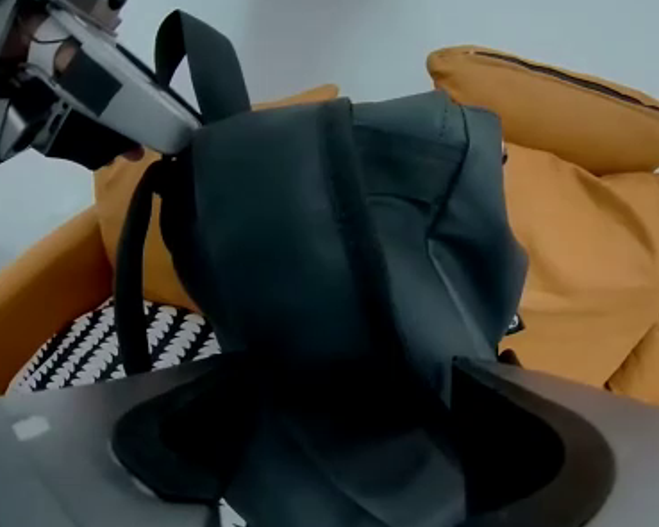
What depth would a depth sensor at the camera report for the spot at pixel [263, 90] in meters?
Answer:
0.431 m.
Please tell me the depth of the spot at pixel [254, 56] as seen from the camera. I need it in meters.
Answer:
0.396 m.
Checking: how far is the spot at pixel [524, 326] from my camera right now in meters?
Answer:
0.244 m.
Under 0.8 m from the camera, the spot at pixel [115, 195]?
Answer:
Yes.
